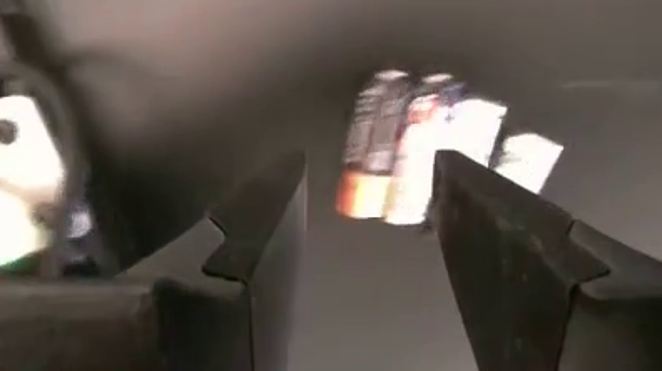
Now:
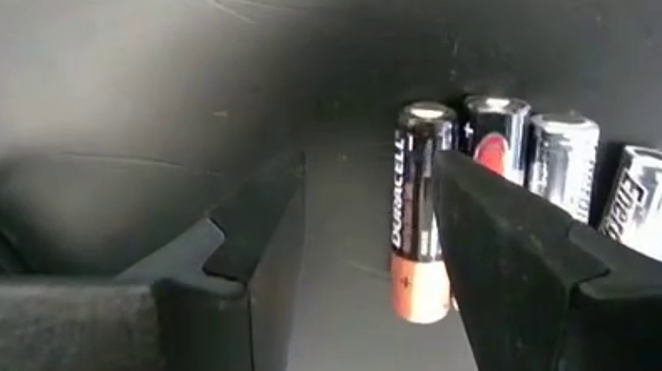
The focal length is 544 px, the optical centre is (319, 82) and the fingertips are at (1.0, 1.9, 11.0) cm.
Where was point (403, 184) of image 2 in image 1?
[364, 121]
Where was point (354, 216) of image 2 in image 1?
[321, 134]
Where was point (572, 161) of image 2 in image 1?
[484, 124]
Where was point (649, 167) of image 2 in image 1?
[529, 135]
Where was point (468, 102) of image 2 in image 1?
[423, 72]
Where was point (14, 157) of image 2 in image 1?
[93, 50]
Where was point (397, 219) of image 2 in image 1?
[354, 143]
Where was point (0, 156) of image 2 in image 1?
[84, 47]
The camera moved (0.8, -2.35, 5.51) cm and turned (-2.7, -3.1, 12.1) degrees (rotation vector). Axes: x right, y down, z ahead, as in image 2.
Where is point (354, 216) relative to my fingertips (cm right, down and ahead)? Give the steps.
Match in image 1: (321, 134)
Lens distortion: small
With the camera's turn undone = (321, 134) rotated by (2.7, 3.1, -12.1) degrees = (358, 104)
Disparity in y = 104 − 216 = -112 px
Pixels from centre = 104 − 82 = 22 px
Depth = (focal length × move down − pixels from centre × move ahead) / disparity = (544 × (-2.35) − 22 × 5.51) / (-112) = (-1278.4 − 121.22) / (-112) = -1399.62 / (-112) = 12.5 cm
Right of the camera = (x − centre x) × depth / focal length = (354 − 319) × 12.5 / 544 = 0.8 cm
Down from the camera = (y − centre y) × depth / focal length = (216 − 82) × 12.5 / 544 = 3.1 cm
From the fingertips = (right, down, depth) − fingertips = (0.8, 3.1, 12.5) − (1.0, 1.9, 11.0) = (-0.2, 1.2, 1.5) cm
Between the fingers? maybe
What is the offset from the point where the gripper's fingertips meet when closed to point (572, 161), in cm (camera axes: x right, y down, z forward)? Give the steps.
Match in image 1: (484, 124)
Lens distortion: small
With the camera's turn undone = (484, 124) rotated by (2.7, 3.1, -12.1) degrees = (519, 60)
Disparity in y = 60 − 161 = -101 px
Pixels from centre = 60 − 82 = -22 px
Depth = (focal length × move down − pixels from centre × move ahead) / disparity = (544 × (-2.35) − (-22) × 5.51) / (-101) = (-1278.4 − (-121.22)) / (-101) = -1157.18 / (-101) = 11.5 cm
Right of the camera = (x − centre x) × depth / focal length = (572 − 319) × 11.5 / 544 = 5.3 cm
Down from the camera = (y − centre y) × depth / focal length = (161 − 82) × 11.5 / 544 = 1.7 cm
From the fingertips = (right, down, depth) − fingertips = (5.3, 1.7, 11.5) − (1.0, 1.9, 11.0) = (4.3, -0.2, 0.5) cm
Between the fingers? maybe
